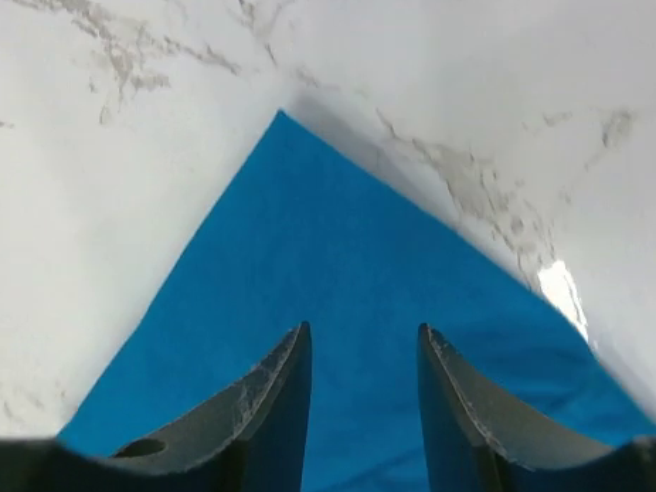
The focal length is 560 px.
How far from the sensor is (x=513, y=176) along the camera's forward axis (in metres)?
0.178

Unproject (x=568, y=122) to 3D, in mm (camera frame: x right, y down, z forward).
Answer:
(76, -39, 171)

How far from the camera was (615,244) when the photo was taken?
0.565 ft

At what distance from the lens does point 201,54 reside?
203 mm

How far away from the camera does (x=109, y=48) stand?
21.3 centimetres

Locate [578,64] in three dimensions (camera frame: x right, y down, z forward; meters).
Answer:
(0.078, -0.056, 0.168)

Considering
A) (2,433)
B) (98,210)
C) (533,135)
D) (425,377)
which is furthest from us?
(2,433)

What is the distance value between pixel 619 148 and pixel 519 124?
32mm

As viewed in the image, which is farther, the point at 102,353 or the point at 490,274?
the point at 102,353

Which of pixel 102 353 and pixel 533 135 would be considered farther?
pixel 102 353

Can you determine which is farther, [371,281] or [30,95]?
[30,95]

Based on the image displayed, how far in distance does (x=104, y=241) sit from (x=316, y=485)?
128mm

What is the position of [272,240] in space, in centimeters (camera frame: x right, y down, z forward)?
(-2.0, -0.2, 20.3)

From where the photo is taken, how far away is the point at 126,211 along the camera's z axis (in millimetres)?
221

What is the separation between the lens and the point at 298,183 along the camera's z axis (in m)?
0.197

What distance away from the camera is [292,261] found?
20.2 cm

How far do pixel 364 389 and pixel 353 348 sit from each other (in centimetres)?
1.6

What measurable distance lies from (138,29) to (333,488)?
0.614ft

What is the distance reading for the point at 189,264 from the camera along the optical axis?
21.4 centimetres

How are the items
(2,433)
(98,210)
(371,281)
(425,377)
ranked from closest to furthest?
(425,377), (371,281), (98,210), (2,433)

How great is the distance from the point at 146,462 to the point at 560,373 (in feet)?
0.507

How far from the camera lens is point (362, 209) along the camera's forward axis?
193 millimetres

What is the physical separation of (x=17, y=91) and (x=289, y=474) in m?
0.195
